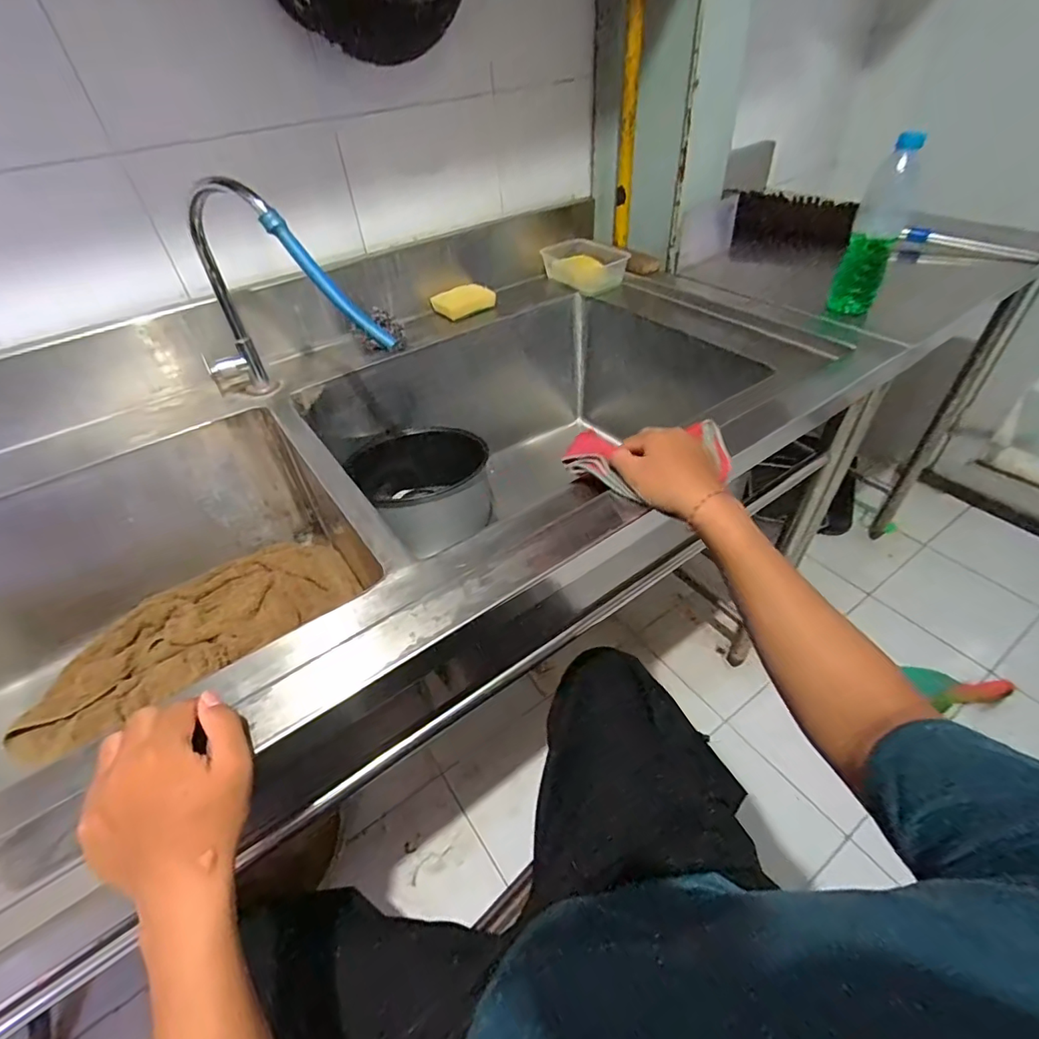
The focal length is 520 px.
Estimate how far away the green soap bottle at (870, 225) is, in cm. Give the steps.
Endpoints: (918, 131), (839, 317)
Real span ≈ 29.7 cm
Apparent span = √((918 − 839)² + (317 − 131)²) = 202 px
Depth = focal length × real span ÷ apparent span = 520 × 29.7 ÷ 202 = 76.5 cm
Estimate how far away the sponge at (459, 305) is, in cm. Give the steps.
Endpoints: (434, 312), (493, 290)
Real span ≈ 11.8 cm
Apparent span = √((493 − 434)² + (312 − 290)²) = 63 px
Depth = focal length × real span ÷ apparent span = 520 × 11.8 ÷ 63 = 97.4 cm
